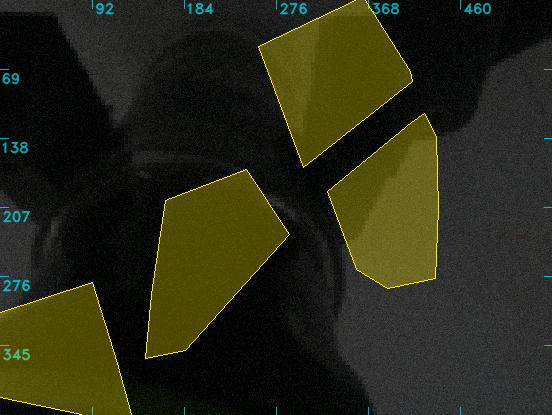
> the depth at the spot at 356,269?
16.8cm.
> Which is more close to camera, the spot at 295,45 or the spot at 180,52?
The spot at 180,52.
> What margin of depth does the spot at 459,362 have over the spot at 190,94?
11.3cm.
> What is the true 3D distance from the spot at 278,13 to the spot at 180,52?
4.1cm.
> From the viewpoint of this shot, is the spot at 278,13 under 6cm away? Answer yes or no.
No.
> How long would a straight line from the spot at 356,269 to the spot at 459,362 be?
5.9cm.
